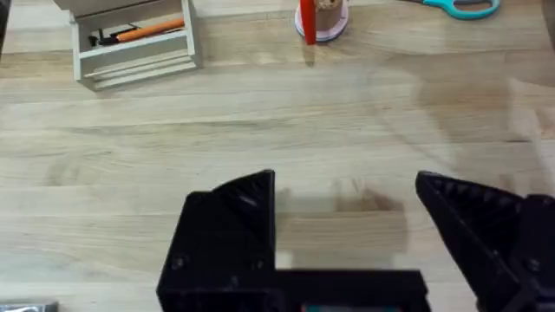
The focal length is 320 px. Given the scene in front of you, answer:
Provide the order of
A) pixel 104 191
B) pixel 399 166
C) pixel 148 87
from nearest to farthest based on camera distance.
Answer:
1. pixel 399 166
2. pixel 104 191
3. pixel 148 87

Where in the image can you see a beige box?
(130,43)

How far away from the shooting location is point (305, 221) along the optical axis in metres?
0.434

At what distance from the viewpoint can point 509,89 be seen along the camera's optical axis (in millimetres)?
449

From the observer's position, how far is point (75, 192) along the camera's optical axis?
47.5 centimetres

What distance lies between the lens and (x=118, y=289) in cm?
43.7

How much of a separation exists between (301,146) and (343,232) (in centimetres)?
13.4

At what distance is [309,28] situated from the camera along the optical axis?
0.389m

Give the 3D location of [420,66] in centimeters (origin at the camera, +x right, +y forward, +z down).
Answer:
(21.6, 47.0, -13.8)

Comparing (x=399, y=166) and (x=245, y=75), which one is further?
(x=245, y=75)

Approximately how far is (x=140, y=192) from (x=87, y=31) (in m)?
0.284

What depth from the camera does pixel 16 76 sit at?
0.535 m

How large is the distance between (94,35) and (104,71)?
0.071 m

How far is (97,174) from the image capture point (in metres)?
0.479

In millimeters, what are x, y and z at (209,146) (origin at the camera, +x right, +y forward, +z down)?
(-98, 473, -20)

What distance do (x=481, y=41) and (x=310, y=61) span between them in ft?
0.833

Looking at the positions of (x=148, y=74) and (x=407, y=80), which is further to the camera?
(x=148, y=74)

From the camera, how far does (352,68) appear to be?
47.9 centimetres
